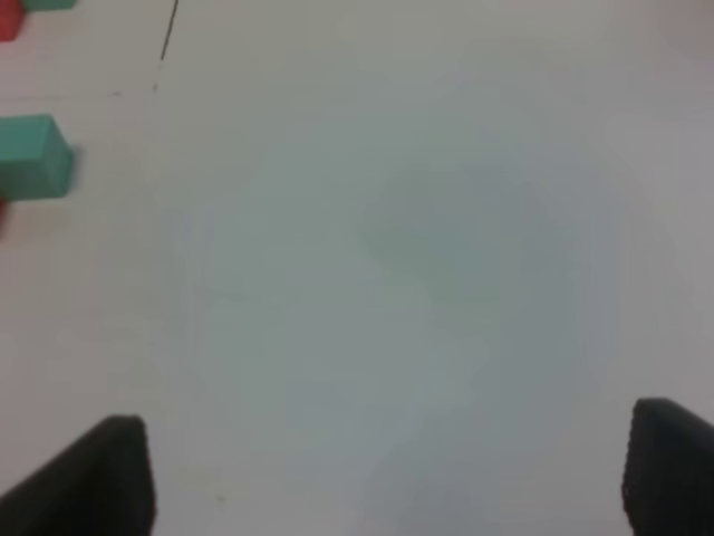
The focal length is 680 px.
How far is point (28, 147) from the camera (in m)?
0.44
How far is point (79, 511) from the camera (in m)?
0.09
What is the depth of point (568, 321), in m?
0.41
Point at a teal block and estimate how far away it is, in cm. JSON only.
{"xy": [34, 156], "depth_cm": 44.0}
